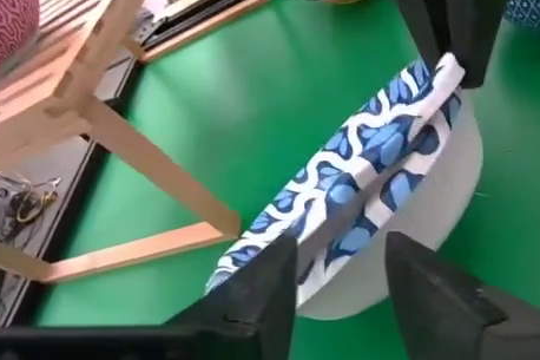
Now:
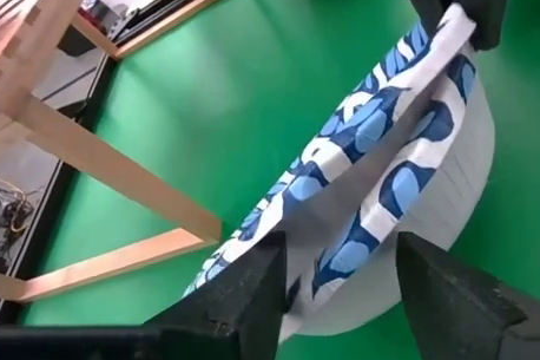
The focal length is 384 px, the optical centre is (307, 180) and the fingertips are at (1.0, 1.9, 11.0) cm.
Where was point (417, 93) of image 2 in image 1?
[425, 121]
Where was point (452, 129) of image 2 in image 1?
[438, 146]
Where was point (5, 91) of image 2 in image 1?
[75, 91]
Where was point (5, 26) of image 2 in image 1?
[70, 34]
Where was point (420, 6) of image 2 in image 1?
[421, 47]
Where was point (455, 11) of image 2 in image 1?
[450, 58]
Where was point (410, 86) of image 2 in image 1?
[420, 115]
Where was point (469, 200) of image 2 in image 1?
[456, 206]
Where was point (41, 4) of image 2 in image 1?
[105, 17]
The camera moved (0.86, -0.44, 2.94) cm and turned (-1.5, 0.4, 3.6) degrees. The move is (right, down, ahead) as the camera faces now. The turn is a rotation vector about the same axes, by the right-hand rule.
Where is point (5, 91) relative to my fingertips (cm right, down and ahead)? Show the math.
Same point in image 1: (75, 91)
Lens distortion: small
With the camera's turn undone = (75, 91) rotated by (1.5, -0.4, -3.6) degrees = (64, 95)
Disparity in x = 64 - 5 = 59 px
Pixels from centre = 64 - 307 = -243 px
Depth = (focal length * move right - pixels from centre * move ahead) / disparity = (384 * 0.86 - (-243) * 2.94) / 59 = (330.24 - (-714.42)) / 59 = 1044.66 / 59 = 17.7 cm
Right of the camera: about -14.2 cm
Down from the camera: about -4.2 cm
Offset = (right, down, depth) - fingertips = (-14.2, -4.2, 17.7) - (1.0, 1.9, 11.0) = (-15.2, -6.1, 6.7) cm
Between the fingers? no
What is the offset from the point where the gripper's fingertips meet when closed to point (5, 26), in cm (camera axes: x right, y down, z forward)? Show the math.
Same point in image 1: (70, 34)
Lens distortion: small
With the camera's turn undone = (70, 34) rotated by (1.5, -0.4, -3.6) degrees = (55, 37)
Disparity in x = 55 - 5 = 50 px
Pixels from centre = 55 - 307 = -252 px
Depth = (focal length * move right - pixels from centre * move ahead) / disparity = (384 * 0.86 - (-252) * 2.94) / 50 = (330.24 - (-740.88)) / 50 = 1071.12 / 50 = 21.4 cm
Right of the camera: about -17.1 cm
Down from the camera: about -8.7 cm
Offset = (right, down, depth) - fingertips = (-17.1, -8.7, 21.4) - (1.0, 1.9, 11.0) = (-18.1, -10.6, 10.4) cm
Between the fingers? no
